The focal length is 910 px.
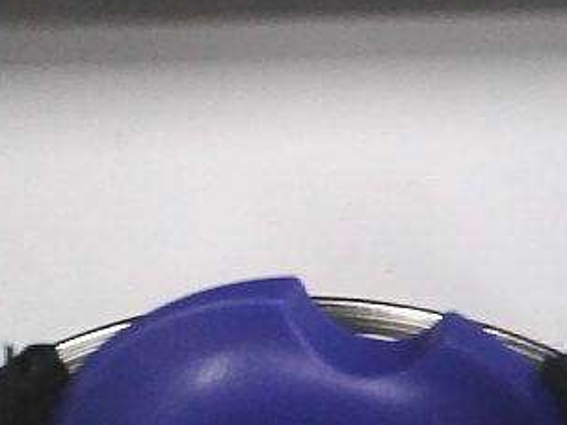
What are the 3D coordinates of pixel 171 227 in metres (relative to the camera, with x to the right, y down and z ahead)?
(-0.049, 0.006, 0.406)

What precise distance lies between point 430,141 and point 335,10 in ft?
0.251

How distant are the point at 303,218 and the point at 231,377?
30.9 centimetres

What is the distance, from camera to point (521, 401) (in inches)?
4.03

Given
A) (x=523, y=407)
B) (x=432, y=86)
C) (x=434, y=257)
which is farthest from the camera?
(x=434, y=257)

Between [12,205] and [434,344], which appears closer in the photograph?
[434,344]

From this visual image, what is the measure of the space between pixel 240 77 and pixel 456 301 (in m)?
0.156

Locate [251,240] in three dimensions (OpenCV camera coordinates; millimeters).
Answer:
(-14, 12, 415)

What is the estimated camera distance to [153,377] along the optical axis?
0.348ft

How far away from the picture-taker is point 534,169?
42.8 centimetres

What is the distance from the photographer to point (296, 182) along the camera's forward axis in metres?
0.409

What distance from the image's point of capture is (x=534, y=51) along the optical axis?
406mm

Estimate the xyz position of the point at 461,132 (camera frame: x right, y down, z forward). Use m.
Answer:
(0.081, -0.036, 0.414)

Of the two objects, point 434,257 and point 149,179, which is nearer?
point 149,179

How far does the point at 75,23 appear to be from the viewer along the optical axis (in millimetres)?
365

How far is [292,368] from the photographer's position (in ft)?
0.355

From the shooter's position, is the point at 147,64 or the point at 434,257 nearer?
the point at 147,64

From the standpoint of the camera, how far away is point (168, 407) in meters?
0.105

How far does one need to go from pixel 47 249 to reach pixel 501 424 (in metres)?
0.322

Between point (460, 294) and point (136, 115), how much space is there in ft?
0.585

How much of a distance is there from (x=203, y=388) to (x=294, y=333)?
1.2cm

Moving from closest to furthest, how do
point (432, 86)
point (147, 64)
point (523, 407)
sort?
point (523, 407)
point (147, 64)
point (432, 86)

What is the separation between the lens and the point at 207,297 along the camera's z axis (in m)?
0.112
